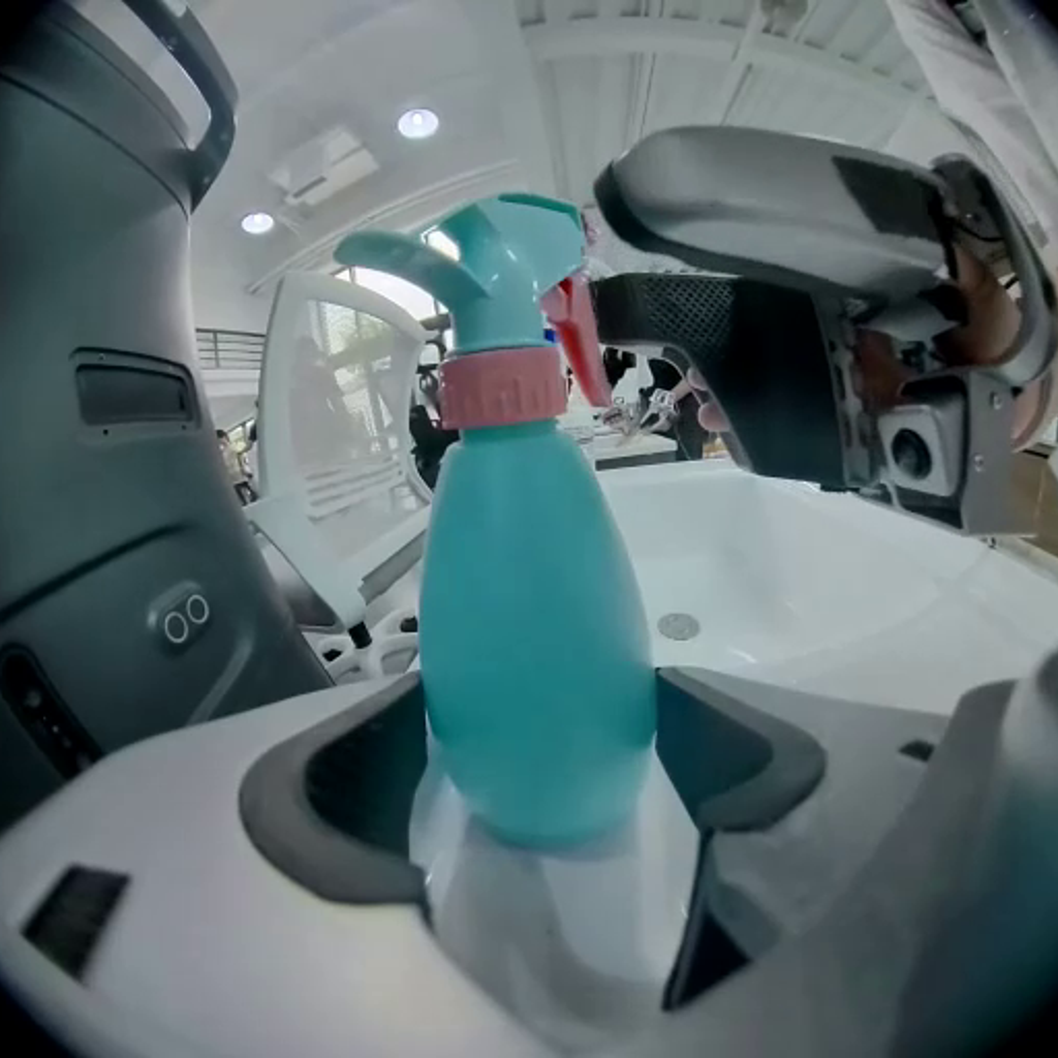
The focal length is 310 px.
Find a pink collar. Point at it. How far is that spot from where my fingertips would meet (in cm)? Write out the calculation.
Where the fingertips would meet: pixel (557, 664), depth ~ 11.0 cm
Pink collar: pixel (494, 387), depth ~ 7.6 cm
Forward = object depth - fingertip depth = 7.6 - 11.0 = -3.4 cm
Right of the fingertips ~ -1.9 cm
Down from the fingertips ~ -8.8 cm
Distance = sqrt(forward**2 + right**2 + down**2) = sqrt((-3.4)**2 + (-1.9)**2 + (-8.8)**2) = 9.6 cm
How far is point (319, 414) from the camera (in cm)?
43.8
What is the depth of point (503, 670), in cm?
8.3
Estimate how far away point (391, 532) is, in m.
0.609
